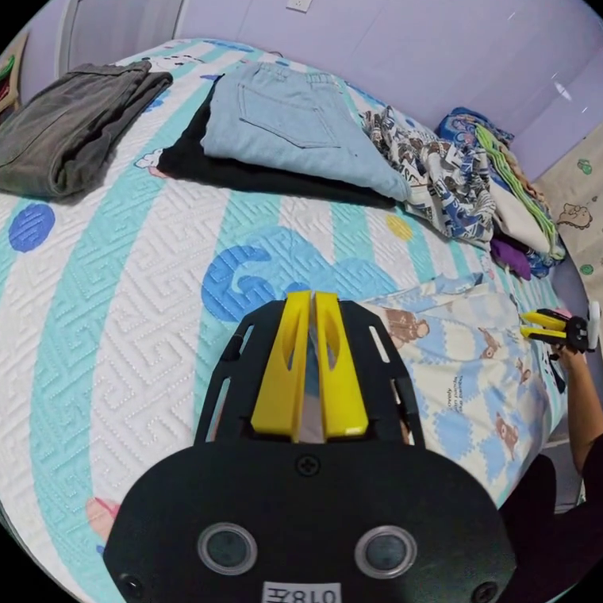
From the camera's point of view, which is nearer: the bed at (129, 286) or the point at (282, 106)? the bed at (129, 286)
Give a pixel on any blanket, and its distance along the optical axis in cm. (478, 374), 29.9 cm
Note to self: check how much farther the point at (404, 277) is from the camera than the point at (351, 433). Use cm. 28.3 cm
